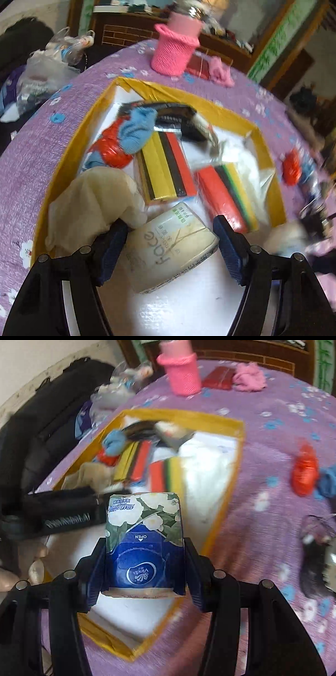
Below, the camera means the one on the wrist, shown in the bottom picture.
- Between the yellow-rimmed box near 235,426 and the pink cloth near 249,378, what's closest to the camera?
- Looks like the yellow-rimmed box.
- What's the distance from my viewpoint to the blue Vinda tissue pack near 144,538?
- 10.7 centimeters or so.
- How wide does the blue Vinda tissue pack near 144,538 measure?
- It's about 5.1 centimeters across.
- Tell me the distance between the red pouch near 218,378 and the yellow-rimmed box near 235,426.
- That's roughly 25.2 centimeters.
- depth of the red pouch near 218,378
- About 33.7 centimeters from the camera.
